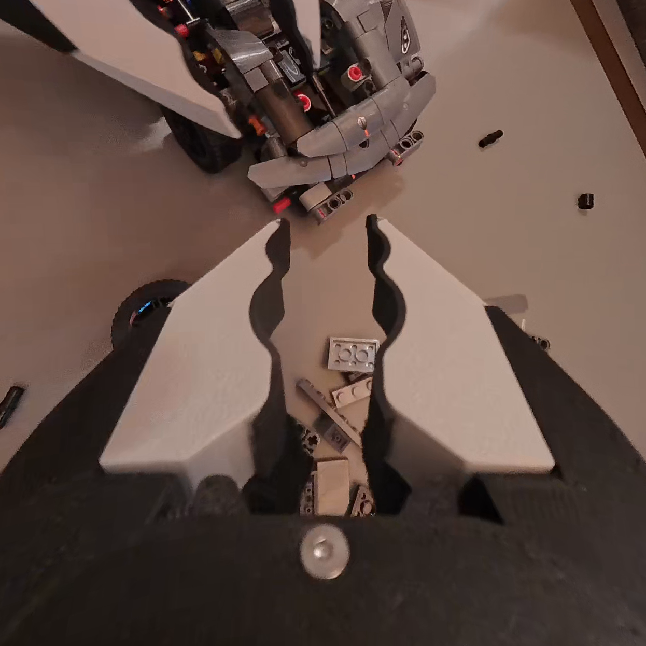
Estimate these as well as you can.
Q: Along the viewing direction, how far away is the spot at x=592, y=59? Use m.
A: around 0.265m
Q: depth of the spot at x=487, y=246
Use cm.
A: around 23.7cm
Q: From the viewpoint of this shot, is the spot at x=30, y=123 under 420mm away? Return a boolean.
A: true
